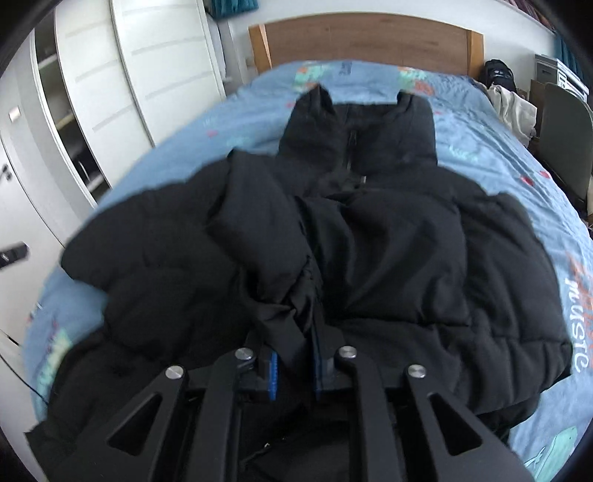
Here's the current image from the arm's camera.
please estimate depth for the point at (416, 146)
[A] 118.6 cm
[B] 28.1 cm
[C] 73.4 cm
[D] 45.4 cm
B
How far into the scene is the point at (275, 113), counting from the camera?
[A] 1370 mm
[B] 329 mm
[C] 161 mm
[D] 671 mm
D
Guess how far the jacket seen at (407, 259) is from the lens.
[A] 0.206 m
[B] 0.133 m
B
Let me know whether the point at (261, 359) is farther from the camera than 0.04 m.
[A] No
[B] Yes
B
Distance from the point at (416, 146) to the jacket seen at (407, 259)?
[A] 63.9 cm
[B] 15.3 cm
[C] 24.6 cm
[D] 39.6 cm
C
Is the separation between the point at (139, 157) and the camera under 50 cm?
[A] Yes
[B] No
B
